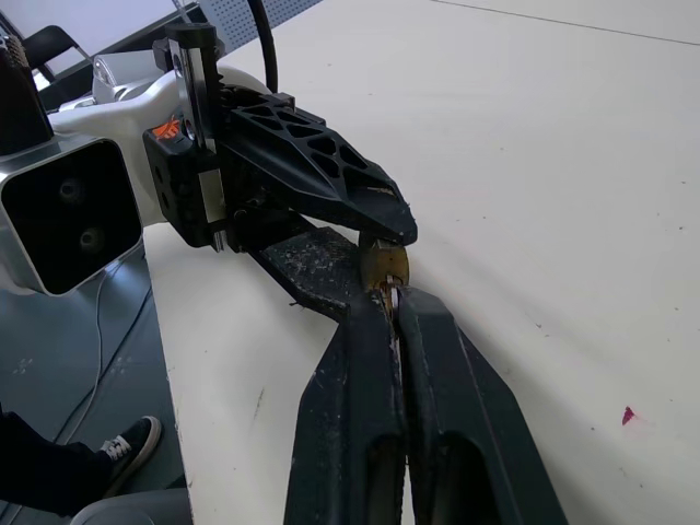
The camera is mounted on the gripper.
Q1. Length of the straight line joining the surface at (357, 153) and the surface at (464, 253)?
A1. 11.9 cm

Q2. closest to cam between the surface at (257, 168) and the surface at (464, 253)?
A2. The surface at (257, 168)

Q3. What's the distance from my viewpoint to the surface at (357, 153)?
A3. 12.5 cm

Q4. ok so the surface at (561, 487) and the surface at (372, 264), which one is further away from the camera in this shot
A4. The surface at (561, 487)

